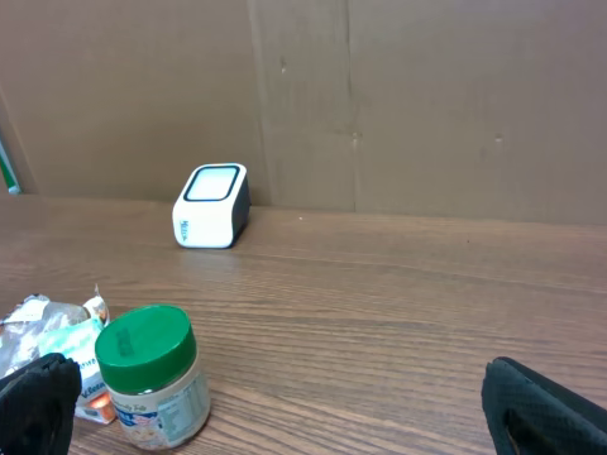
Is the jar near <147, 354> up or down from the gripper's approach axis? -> Move down.
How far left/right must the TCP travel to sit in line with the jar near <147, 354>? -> That's 9.2 centimeters left.
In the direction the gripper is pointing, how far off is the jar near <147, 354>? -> It's 13.3 centimeters.
